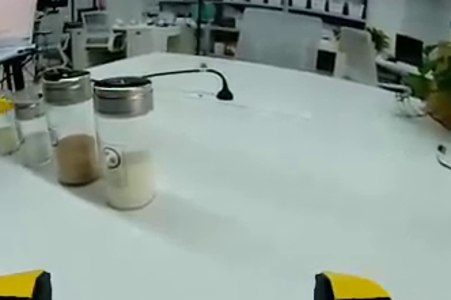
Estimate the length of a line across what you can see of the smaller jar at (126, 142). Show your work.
Real size ~ 4.7 cm
Endpoints: (101, 143), (151, 142)
Size in pixels = sqrt((151 - 101)**2 + (143 - 142)**2) = 50 px
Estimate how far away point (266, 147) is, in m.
0.424
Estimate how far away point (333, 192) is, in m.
0.317
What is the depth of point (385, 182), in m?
0.335
